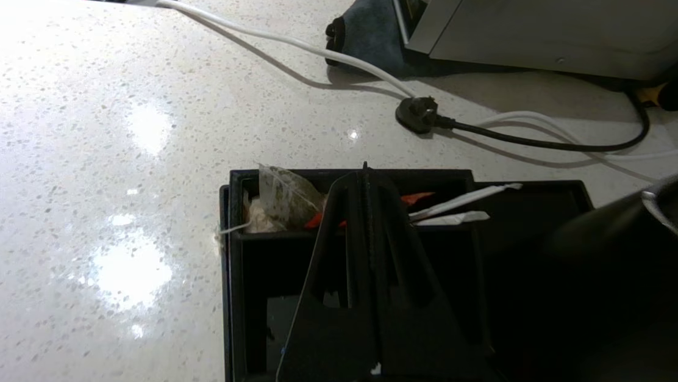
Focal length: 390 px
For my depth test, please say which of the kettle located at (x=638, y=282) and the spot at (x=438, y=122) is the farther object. The spot at (x=438, y=122)
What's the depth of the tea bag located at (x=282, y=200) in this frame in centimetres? Approximately 22.0 cm
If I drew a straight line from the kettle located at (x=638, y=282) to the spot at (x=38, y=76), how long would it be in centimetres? Approximately 42.8 cm
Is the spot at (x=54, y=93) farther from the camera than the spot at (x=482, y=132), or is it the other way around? The spot at (x=482, y=132)
